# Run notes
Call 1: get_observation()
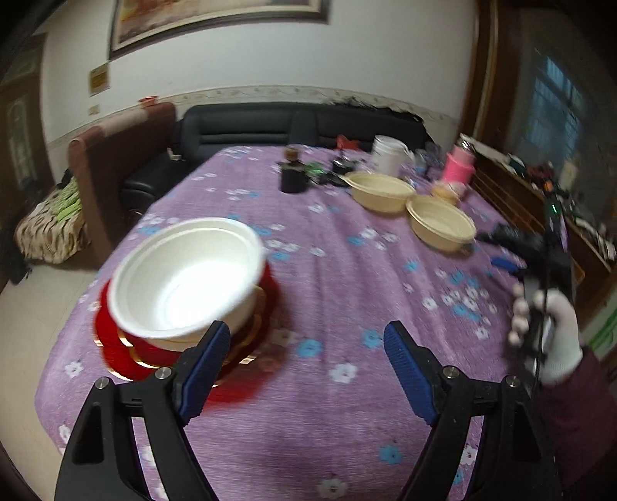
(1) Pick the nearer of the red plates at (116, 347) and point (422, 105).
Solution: The red plates at (116, 347).
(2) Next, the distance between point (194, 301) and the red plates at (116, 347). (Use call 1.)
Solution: Approximately 10 cm.
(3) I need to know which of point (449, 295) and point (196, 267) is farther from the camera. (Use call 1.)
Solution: Point (449, 295).
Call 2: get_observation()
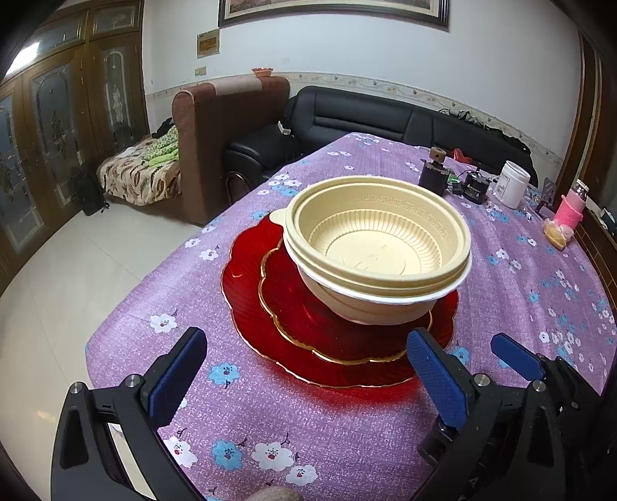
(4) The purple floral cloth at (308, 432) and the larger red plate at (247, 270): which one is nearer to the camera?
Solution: The purple floral cloth.
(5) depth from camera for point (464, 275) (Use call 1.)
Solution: Approximately 33 cm.
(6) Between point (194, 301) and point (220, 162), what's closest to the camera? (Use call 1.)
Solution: Point (194, 301).
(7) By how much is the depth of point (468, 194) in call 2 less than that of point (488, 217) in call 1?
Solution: 7 cm.
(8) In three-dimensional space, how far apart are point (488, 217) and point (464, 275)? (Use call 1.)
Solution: Approximately 31 cm.
